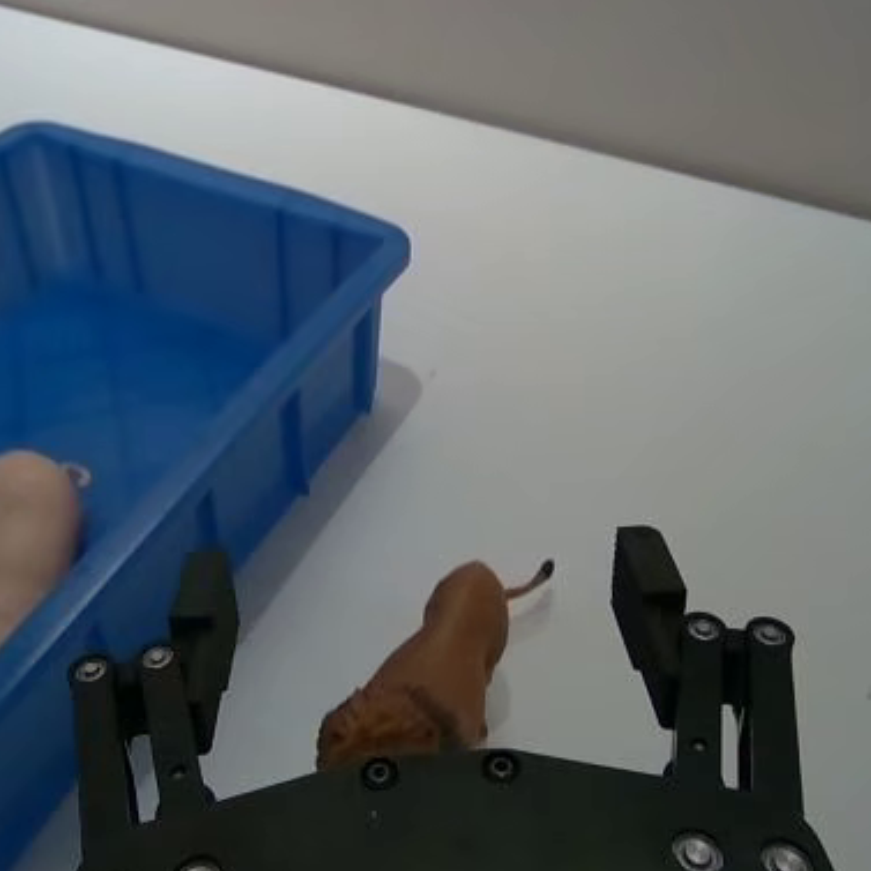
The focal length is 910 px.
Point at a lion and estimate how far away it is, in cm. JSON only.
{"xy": [437, 666], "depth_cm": 21.3}
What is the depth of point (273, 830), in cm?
10.5
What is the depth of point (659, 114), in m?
0.506
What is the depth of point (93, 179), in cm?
36.6
